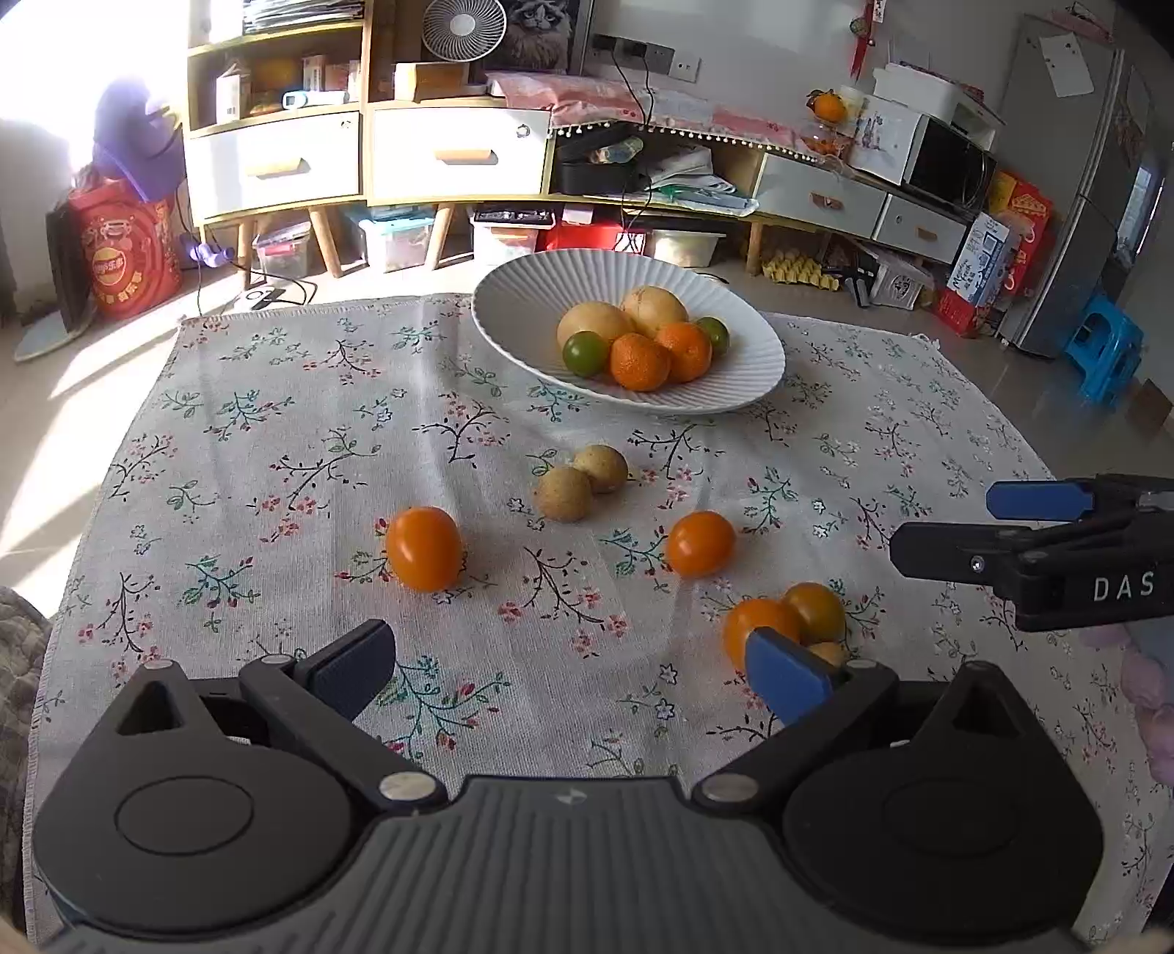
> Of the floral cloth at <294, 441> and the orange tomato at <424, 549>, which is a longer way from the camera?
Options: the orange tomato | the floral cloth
the floral cloth
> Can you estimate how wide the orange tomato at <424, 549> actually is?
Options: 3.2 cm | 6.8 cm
3.2 cm
